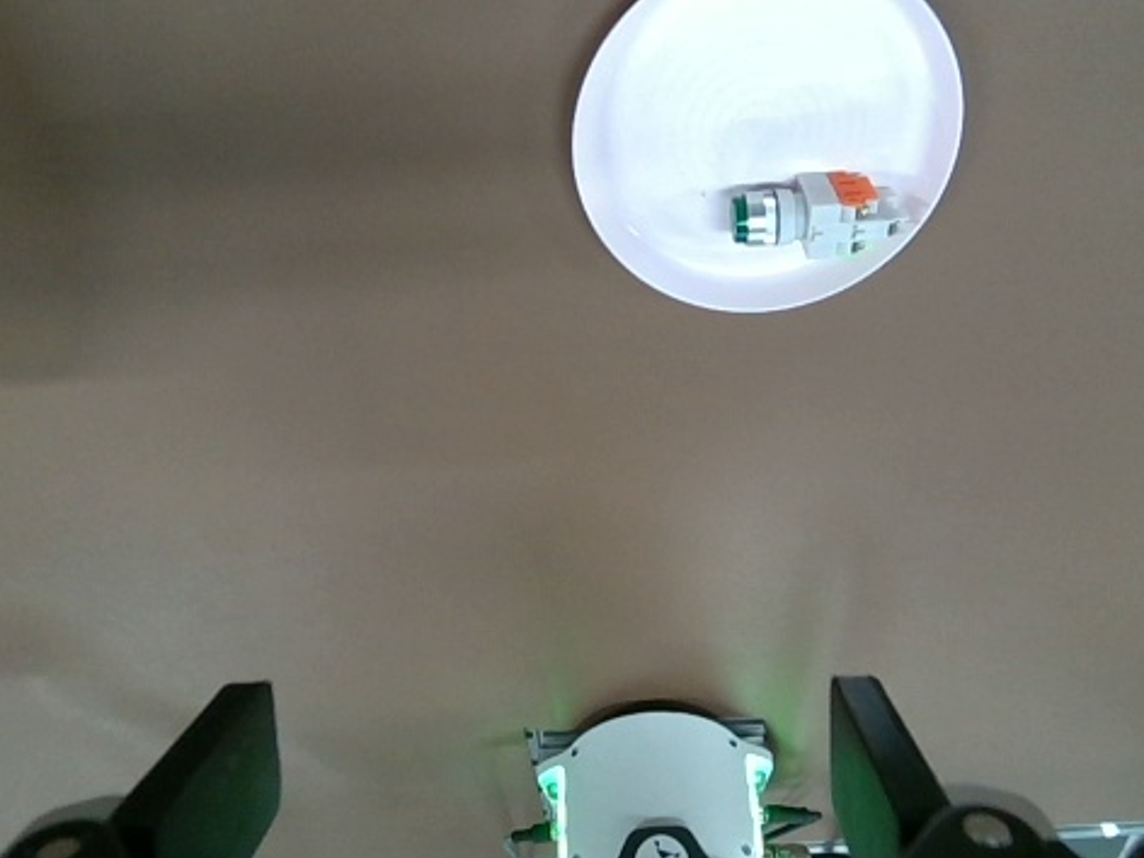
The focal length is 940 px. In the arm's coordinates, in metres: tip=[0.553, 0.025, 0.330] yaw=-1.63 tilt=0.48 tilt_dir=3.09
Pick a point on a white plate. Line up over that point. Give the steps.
White plate: pixel (781, 59)
Going straight down, the gripper lands at: (581, 85)
Error right in the picture ≈ 0.093 m
Error up in the picture ≈ 0.008 m
Picture right, in the arm's axes = (cos(yaw), sin(yaw)) = (cos(-1.63), sin(-1.63)) = (-0.059, -0.998)
Picture up, in the arm's axes = (-sin(yaw), cos(yaw)) = (0.998, -0.059)
Move = error right · picture right + error up · picture up = 0.093 · (-0.059, -0.998) + 0.008 · (0.998, -0.059) = (0.002, -0.093) m
New position = tip + move = (0.553, 0.025) + (0.002, -0.093) = (0.555, -0.068) m
Length of the move = √(0.002² + (-0.093)²) = 0.093 m
Lined up before the move (within 0.02 m)? 0.093 ≥ 0.02, so no
